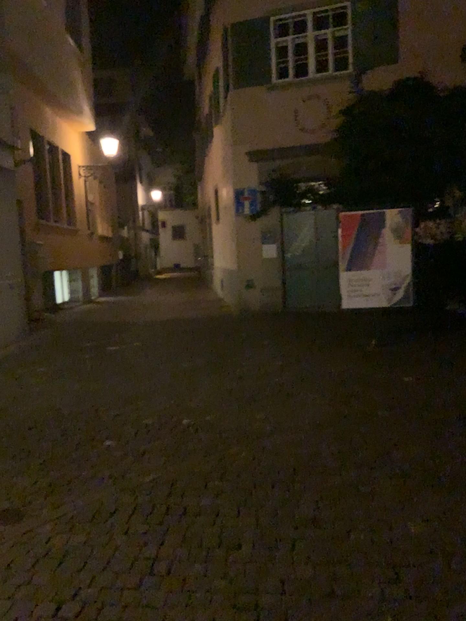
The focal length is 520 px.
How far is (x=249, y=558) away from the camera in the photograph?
254 cm

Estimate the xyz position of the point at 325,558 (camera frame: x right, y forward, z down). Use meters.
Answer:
(0.46, 2.55, 1.25)

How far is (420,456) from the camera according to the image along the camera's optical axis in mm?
3756

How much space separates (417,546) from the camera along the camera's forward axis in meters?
2.66

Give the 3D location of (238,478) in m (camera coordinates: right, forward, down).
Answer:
(0.04, 3.40, 1.14)

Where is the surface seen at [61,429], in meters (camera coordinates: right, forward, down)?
(-1.39, 4.24, 1.02)

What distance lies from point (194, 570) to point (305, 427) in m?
2.07

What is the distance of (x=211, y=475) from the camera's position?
3432 millimetres

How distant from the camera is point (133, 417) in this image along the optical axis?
4555 millimetres

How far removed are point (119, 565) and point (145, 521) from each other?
1.27 ft

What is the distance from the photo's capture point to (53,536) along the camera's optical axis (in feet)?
8.96

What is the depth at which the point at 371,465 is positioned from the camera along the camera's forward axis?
3592 millimetres

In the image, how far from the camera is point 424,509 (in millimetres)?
3016

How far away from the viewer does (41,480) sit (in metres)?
3.37

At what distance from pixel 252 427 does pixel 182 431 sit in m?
0.59
